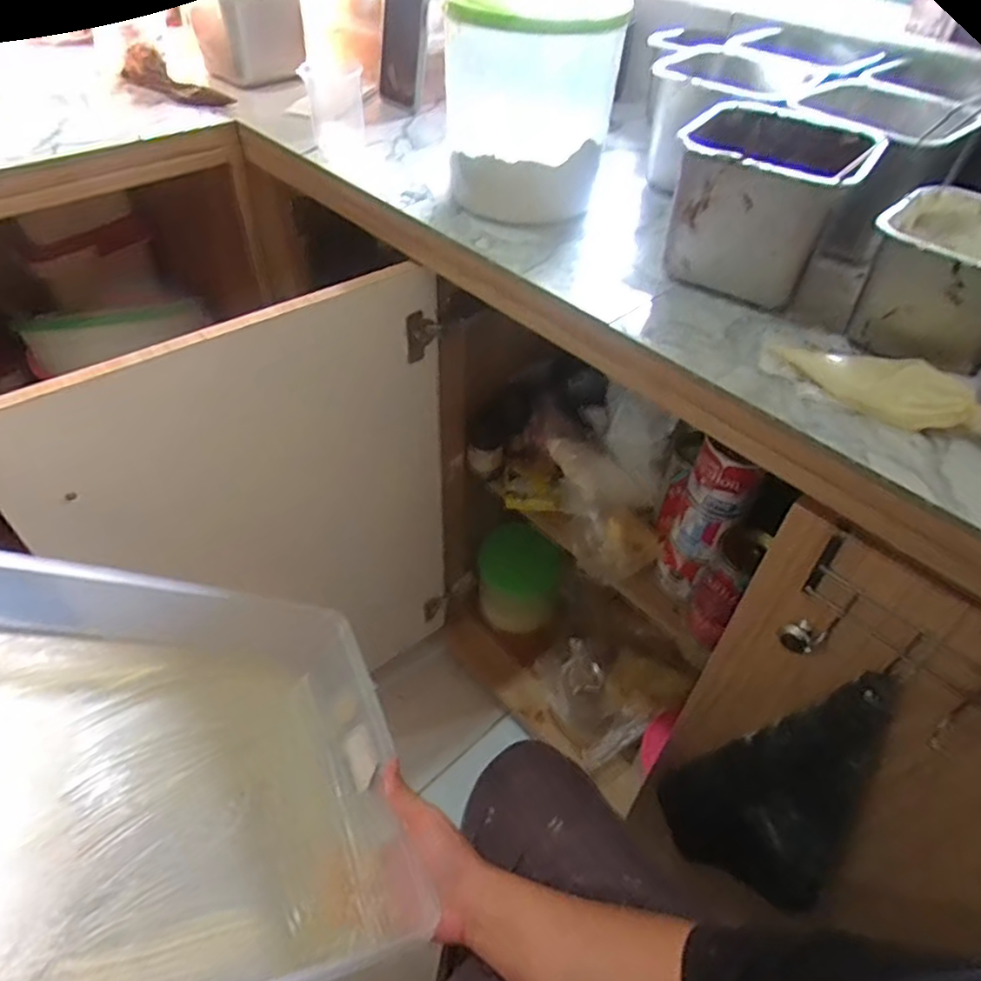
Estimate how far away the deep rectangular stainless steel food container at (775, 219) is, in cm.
55.6
